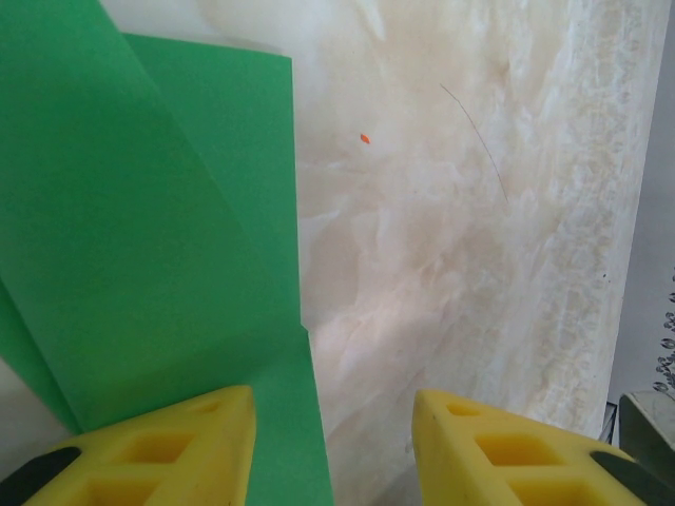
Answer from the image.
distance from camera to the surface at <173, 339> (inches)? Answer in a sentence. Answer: The distance between the lens and the surface at <173, 339> is 3.0 inches.
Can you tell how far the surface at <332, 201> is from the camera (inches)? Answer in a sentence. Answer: The surface at <332, 201> is at a depth of 4.3 inches.
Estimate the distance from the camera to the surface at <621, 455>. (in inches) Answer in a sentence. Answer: By my estimate, the surface at <621, 455> is 2.5 inches from the camera.
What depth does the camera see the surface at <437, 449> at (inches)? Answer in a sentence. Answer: Along the camera's viewing axis, the surface at <437, 449> is 2.9 inches out.
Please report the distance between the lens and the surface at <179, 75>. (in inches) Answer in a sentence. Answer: Relative to the camera, the surface at <179, 75> sits at a depth of 2.8 inches.
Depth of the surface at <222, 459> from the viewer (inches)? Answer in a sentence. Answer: The surface at <222, 459> sits 2.8 inches from the camera.
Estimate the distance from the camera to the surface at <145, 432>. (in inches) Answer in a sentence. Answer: The camera sees the surface at <145, 432> at a depth of 2.8 inches.
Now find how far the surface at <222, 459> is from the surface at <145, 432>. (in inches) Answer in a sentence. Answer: Measured point to point, the surface at <145, 432> and the surface at <222, 459> are 0.6 inches apart.
